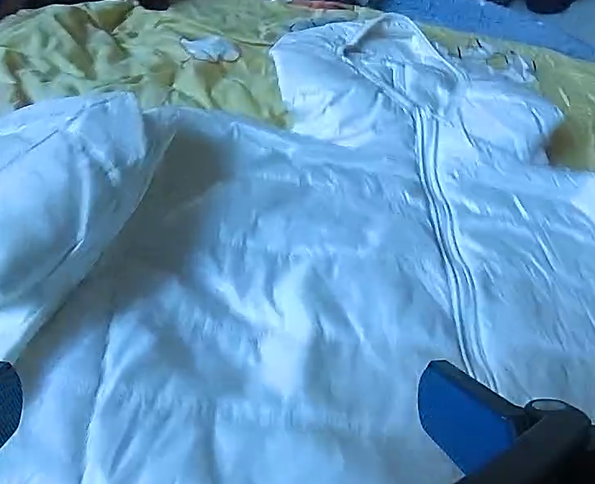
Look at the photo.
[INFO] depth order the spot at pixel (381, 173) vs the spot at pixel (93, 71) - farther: the spot at pixel (93, 71)
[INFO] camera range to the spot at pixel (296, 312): 13 inches
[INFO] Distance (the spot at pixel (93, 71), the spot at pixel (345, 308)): 13 inches
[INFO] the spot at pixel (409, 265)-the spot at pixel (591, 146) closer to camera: the spot at pixel (409, 265)
